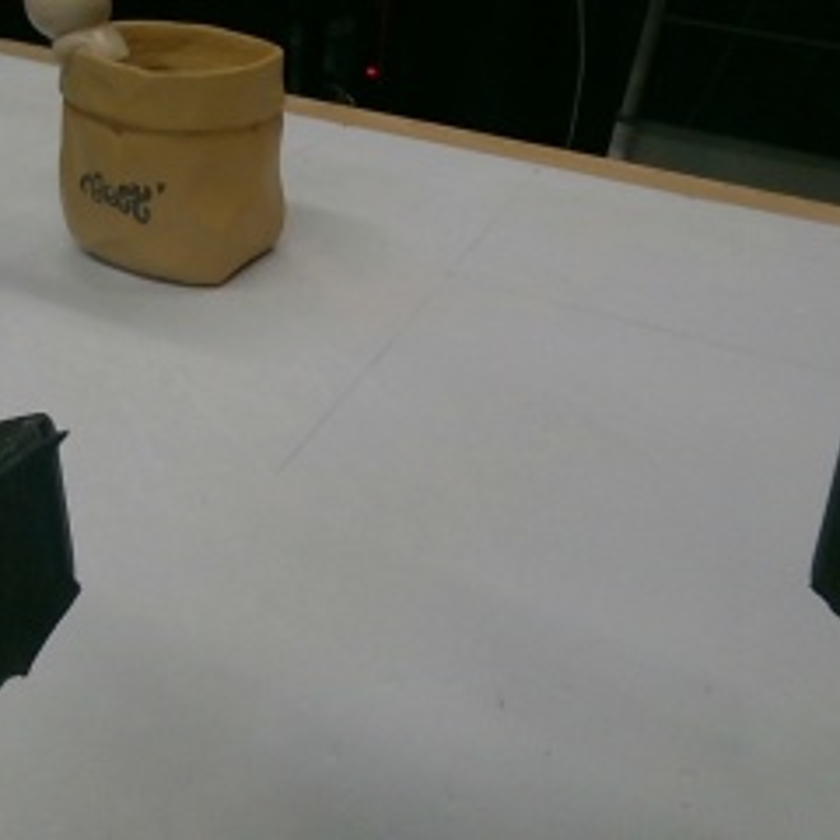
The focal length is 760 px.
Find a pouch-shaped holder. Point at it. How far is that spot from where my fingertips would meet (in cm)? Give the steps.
Where the fingertips would meet: pixel (437, 463), depth ≈ 11.2 cm
Pouch-shaped holder: pixel (173, 117), depth ≈ 24.9 cm
Forward = object depth − fingertip depth = 24.9 − 11.2 = 13.7 cm
Right of the fingertips ≈ -7.5 cm
Down from the fingertips ≈ -10.5 cm
Straight-line distance = √(forward² + right² + down²) = √(13.7² + (-7.5)² + (-10.5)²) = 18.8 cm
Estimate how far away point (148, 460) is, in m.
0.209
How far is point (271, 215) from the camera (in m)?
0.295
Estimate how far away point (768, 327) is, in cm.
29.0
